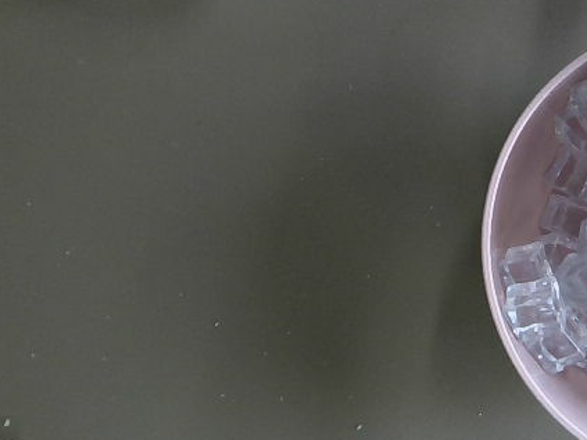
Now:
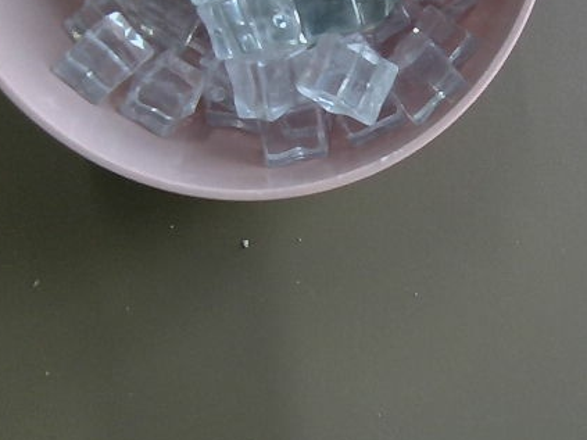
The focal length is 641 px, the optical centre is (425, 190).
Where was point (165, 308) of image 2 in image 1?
out of view
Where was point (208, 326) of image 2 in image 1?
out of view
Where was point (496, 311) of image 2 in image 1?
out of view
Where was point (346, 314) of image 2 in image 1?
out of view
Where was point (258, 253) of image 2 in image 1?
out of view
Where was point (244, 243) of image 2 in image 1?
out of view
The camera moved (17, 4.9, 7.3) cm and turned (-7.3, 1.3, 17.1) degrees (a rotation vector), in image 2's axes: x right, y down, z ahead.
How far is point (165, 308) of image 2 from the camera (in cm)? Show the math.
Same point in image 1: out of view, so can't triangulate
Depth ≈ 30.3 cm
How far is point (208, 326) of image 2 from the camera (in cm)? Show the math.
Same point in image 1: out of view, so can't triangulate
Depth ≈ 30.5 cm
